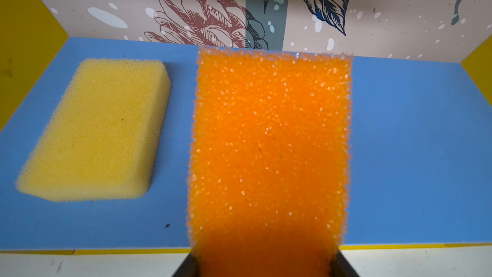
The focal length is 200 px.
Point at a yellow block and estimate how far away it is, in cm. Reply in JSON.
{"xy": [98, 128], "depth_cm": 14.9}
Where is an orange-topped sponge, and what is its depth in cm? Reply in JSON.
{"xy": [269, 146], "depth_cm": 7.8}
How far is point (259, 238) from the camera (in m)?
0.074
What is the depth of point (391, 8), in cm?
40.6
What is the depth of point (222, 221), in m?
0.076
